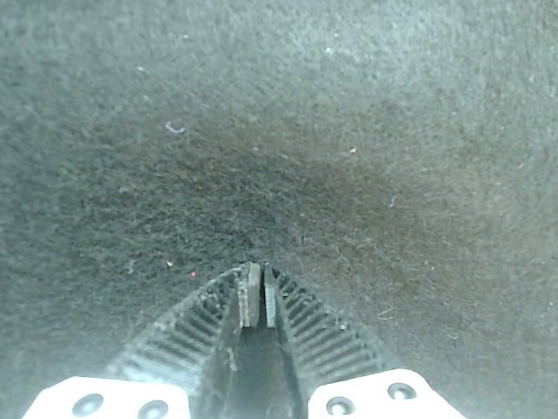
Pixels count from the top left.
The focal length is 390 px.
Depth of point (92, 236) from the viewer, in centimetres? 12.5
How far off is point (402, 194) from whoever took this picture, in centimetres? 10.4
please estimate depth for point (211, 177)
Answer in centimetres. 12.5
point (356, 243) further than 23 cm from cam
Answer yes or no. No
